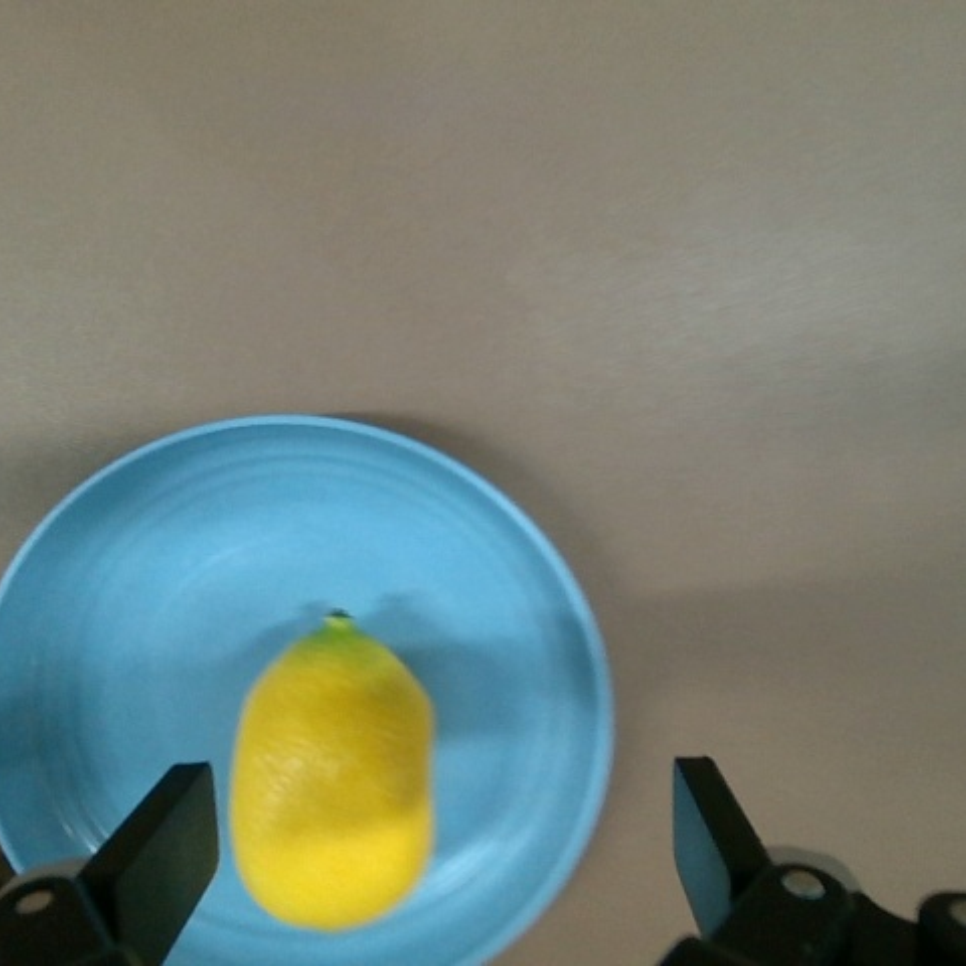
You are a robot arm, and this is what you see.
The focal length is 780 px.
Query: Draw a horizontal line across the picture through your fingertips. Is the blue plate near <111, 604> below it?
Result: no
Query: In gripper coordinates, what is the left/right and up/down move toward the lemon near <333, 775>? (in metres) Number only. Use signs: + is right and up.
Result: (-0.033, -0.023)
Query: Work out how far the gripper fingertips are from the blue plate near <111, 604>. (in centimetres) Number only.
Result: 14.2
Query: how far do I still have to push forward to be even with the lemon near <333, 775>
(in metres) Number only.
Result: 0.042
